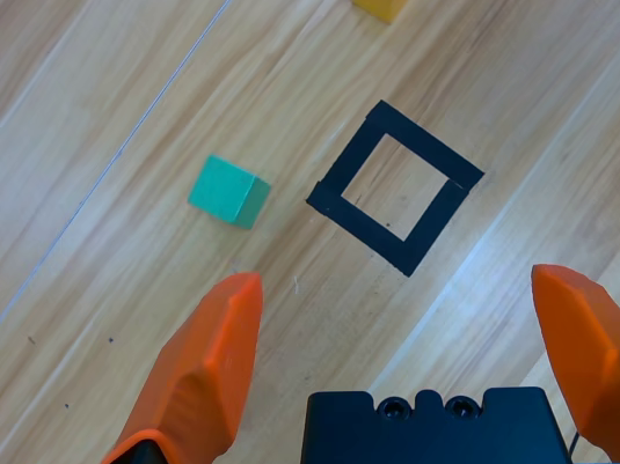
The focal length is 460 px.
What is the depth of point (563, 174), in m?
0.355
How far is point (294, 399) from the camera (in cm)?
36.5
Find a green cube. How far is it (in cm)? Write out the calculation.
Location: (227, 192)
Endpoints: (198, 177), (259, 208)
Apparent span = sqrt((259 - 198)^2 + (208 - 177)^2) = 68 px
Actual span: about 5.0 cm
Depth = focal length * actual span / apparent span = 460 * 5.0 / 68 = 33.8 cm
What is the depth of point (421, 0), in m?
0.367
